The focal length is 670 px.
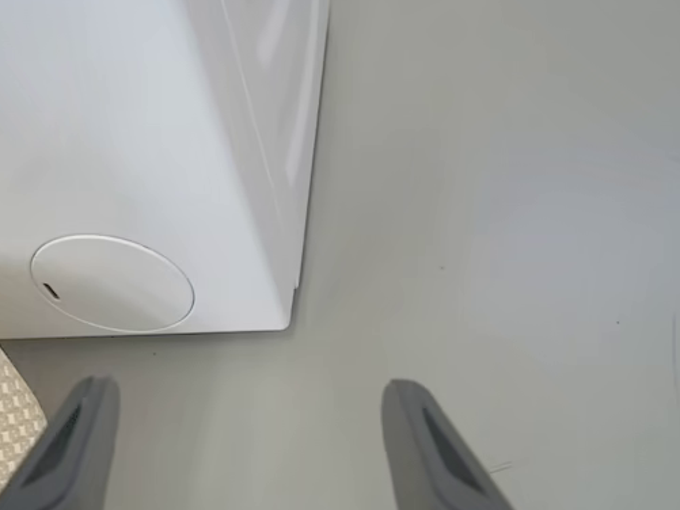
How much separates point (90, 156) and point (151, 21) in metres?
0.091

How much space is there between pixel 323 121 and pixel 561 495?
0.371m

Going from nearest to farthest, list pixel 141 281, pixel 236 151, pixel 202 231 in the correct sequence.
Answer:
pixel 236 151 < pixel 202 231 < pixel 141 281

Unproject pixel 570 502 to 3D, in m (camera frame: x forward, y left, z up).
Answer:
(0.379, -0.124, -0.135)

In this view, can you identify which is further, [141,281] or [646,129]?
[646,129]

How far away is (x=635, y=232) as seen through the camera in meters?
0.489

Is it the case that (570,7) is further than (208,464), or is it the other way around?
(570,7)

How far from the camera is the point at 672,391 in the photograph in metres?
0.414

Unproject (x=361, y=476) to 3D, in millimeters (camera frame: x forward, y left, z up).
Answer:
(402, -13, -133)

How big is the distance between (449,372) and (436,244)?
0.107 meters

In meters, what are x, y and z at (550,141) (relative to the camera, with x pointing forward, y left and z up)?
(0.555, -0.161, 0.088)

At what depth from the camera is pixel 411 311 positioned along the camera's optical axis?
18.62 inches

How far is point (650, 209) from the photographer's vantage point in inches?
19.67

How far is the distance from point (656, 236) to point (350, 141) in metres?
0.245

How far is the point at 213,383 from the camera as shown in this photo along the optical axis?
0.457 m

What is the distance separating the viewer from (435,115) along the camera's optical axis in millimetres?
595

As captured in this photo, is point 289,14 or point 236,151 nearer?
point 236,151

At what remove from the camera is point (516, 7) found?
2.196 feet

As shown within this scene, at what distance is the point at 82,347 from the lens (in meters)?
0.495

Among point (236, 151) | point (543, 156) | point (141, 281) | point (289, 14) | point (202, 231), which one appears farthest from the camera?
point (543, 156)

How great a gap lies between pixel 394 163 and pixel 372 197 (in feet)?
0.131

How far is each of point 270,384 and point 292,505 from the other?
0.085 meters

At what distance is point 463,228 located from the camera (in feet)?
1.683
